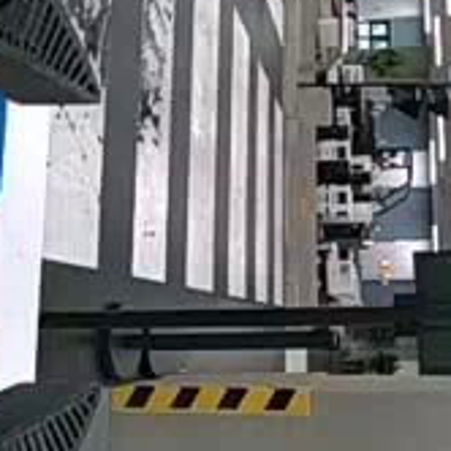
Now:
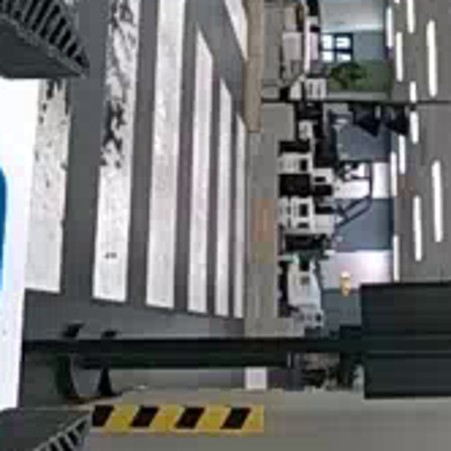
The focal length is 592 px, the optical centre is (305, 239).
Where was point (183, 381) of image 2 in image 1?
[225, 364]
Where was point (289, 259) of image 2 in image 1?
[328, 248]
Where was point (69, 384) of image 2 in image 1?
[108, 363]
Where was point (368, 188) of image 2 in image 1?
[406, 177]
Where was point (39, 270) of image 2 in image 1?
[75, 245]
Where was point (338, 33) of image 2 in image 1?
[374, 21]
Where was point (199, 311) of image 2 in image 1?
[239, 297]
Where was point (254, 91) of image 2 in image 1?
[290, 74]
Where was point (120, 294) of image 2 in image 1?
[160, 275]
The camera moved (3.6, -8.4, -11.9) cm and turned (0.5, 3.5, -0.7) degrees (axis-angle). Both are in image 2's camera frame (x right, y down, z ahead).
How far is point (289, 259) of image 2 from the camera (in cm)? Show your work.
Match in image 1: (328, 248)
Lens distortion: small
Without the rotation = (328, 248) rotated by (-0.5, -3.5, 0.7) degrees = (292, 253)
Disparity in y = 253 - 259 = -6 px, too small to triangulate
Depth by eye ~ 924.0 cm
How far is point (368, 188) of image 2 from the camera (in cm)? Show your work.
Match in image 1: (406, 177)
Lens distortion: small
Without the rotation = (406, 177) rotated by (-0.5, -3.5, 0.7) degrees = (370, 184)
Disparity in y = 184 - 188 = -4 px, too small to triangulate
Depth by eye ~ 922.3 cm
